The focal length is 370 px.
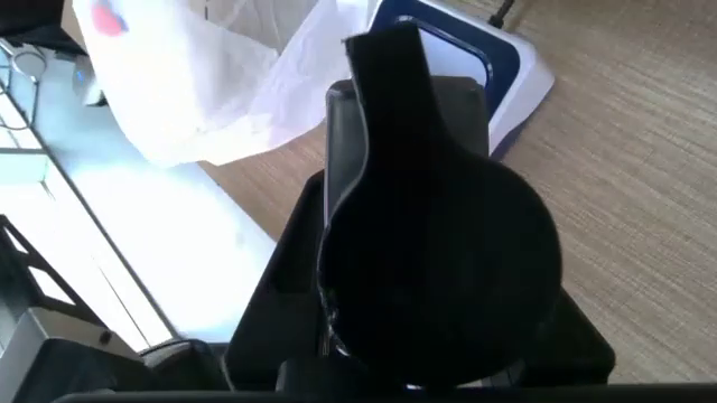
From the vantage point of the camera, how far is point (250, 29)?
1.153 feet

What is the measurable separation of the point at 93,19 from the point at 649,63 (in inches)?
14.80

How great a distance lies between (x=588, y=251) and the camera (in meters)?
0.198

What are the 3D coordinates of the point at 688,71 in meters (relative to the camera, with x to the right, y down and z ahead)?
(0.159, -0.062, 0.175)

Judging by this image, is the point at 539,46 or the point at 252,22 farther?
the point at 252,22

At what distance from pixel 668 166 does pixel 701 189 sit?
0.017 meters

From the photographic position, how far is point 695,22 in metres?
0.173

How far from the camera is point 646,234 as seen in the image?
185 mm

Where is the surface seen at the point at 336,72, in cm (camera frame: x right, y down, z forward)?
(-1.5, -8.9, 25.3)

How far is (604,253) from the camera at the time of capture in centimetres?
19.5

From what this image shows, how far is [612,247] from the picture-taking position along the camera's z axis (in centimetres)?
19.3

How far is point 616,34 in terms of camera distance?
190 mm

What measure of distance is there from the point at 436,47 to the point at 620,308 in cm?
17.4

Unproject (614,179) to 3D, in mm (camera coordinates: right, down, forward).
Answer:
(135, -11, 191)

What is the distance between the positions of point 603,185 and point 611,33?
0.263ft

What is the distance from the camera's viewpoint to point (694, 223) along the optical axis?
0.175 meters

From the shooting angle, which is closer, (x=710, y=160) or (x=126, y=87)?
(x=710, y=160)

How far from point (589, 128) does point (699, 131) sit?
0.045m

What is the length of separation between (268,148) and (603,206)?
225mm

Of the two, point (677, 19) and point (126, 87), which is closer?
point (677, 19)

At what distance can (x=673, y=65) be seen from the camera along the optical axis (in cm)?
17.8
